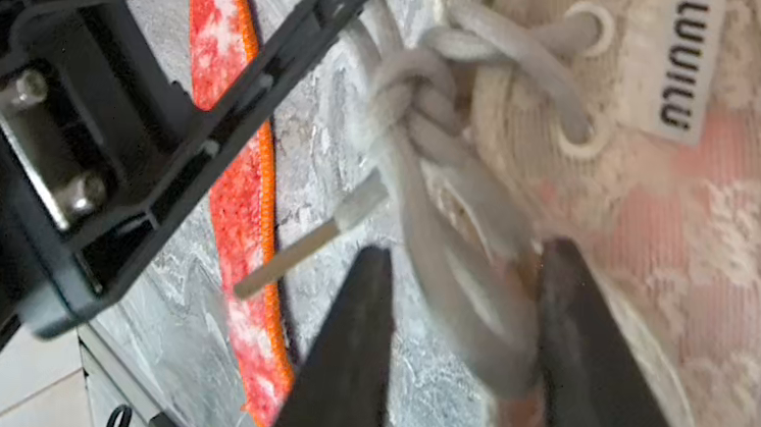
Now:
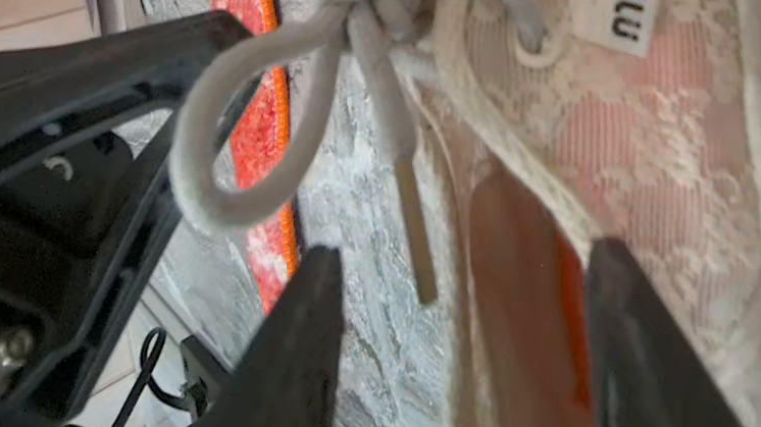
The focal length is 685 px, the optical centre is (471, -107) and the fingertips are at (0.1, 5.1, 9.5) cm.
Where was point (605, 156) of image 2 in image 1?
[658, 255]
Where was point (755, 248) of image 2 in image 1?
out of view
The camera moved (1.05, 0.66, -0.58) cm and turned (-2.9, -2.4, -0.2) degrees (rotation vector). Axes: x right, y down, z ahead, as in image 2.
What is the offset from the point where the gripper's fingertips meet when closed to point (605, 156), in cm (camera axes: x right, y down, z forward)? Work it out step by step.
Match in image 1: (658, 255)
Lens distortion: small
Without the rotation = (658, 255) rotated by (2.9, 2.4, 0.2) degrees = (683, 217)
Disparity in x = 683 - 605 = 78 px
Pixels from centre = 683 - 471 = 212 px
Depth = (focal length * move right - pixels from centre * move ahead) / disparity = (685 * 1.05 - 212 * (-0.58)) / 78 = (719.25 - (-122.96)) / 78 = 842.21 / 78 = 10.8 cm
Right of the camera: about 2.1 cm
Down from the camera: about 3.9 cm
From the fingertips = (right, down, depth) - fingertips = (2.1, 3.9, 10.8) - (0.1, 5.1, 9.5) = (2.0, -1.2, 1.3) cm
Would the fingertips close on that exact spot? no
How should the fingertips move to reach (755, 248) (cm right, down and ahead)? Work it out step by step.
Match in image 1: out of view, so can't triangulate
Depth by eye: about 11.7 cm
Right of the camera: about 4.9 cm
Down from the camera: about 5.7 cm
From the fingertips = (right, down, depth) - fingertips = (4.9, 5.7, 11.7) - (0.1, 5.1, 9.5) = (4.8, 0.6, 2.2) cm
Would the fingertips close on that exact spot? no
